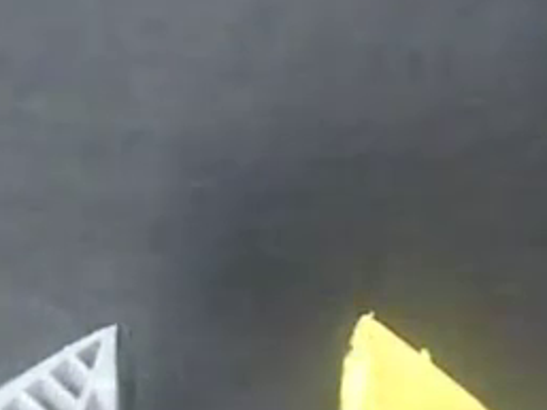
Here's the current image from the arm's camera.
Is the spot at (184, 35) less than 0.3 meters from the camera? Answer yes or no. Yes.
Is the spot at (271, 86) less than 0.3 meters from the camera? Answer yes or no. Yes.
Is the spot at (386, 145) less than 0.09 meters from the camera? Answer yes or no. No.
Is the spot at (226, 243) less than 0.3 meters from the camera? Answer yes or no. Yes.
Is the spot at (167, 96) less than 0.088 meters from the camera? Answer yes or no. No.
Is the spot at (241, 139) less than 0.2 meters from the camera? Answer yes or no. Yes.
